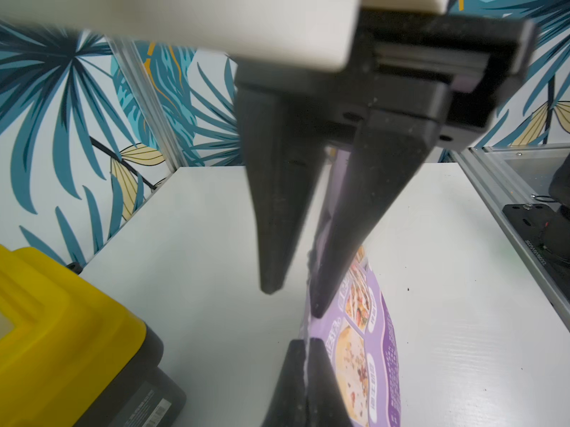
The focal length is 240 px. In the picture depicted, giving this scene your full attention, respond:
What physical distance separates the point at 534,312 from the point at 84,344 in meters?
0.448

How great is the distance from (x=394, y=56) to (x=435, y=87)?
0.053ft

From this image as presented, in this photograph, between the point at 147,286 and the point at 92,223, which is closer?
the point at 147,286

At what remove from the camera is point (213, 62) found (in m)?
0.546

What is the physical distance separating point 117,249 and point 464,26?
56.0 cm

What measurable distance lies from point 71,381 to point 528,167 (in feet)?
2.451

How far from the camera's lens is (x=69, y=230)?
46.2 cm

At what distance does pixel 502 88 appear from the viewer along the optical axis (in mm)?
62

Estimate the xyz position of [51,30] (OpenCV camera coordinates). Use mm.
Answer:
(-395, -293, 443)

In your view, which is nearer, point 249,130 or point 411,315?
point 249,130

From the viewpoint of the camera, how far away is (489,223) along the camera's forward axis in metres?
0.380

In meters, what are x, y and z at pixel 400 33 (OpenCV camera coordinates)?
(0.034, -0.049, 0.066)

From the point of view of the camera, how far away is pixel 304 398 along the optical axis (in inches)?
2.58

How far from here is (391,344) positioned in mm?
154

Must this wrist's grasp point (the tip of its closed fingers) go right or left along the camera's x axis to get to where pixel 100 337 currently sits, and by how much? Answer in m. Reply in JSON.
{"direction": "left", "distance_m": 0.127}

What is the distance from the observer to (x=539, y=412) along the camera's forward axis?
20.7cm

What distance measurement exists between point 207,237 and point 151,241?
109 mm

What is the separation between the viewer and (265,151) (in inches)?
3.44

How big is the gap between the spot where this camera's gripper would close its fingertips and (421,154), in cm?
7.9

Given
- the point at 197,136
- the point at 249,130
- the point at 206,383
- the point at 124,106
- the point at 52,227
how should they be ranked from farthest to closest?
the point at 197,136 > the point at 124,106 > the point at 52,227 > the point at 206,383 > the point at 249,130

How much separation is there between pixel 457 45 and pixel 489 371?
1.037 ft

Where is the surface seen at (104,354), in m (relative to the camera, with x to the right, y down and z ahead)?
(-0.114, 0.084, 0.163)

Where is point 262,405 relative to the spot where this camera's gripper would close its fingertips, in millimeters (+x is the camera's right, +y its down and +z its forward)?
(-31, 138, 158)

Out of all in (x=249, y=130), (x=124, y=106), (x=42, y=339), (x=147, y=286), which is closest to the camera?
(x=249, y=130)

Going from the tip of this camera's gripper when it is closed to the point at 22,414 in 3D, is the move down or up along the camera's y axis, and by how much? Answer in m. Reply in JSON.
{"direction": "down", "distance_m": 0.049}

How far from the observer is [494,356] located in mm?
245

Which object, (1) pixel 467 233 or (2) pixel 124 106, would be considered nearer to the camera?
(1) pixel 467 233
